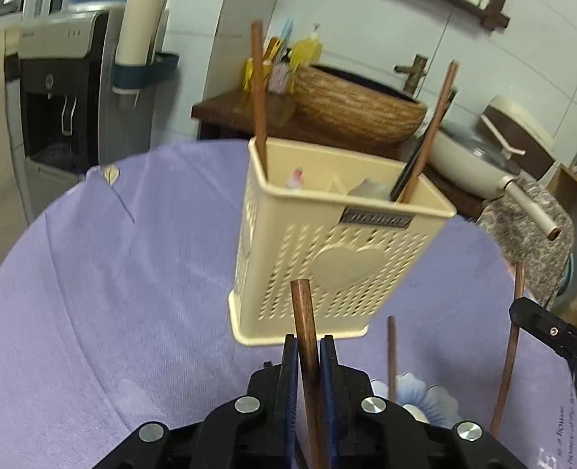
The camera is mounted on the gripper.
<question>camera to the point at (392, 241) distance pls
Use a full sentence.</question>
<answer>From the lens, the point at (392, 241) is about 20.6 cm away.</answer>
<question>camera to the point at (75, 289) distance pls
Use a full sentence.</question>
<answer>From the lens, the point at (75, 289) is about 24.6 cm away.</answer>
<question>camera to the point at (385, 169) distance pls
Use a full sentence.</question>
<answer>From the lens, the point at (385, 169) is about 24.7 cm away.</answer>
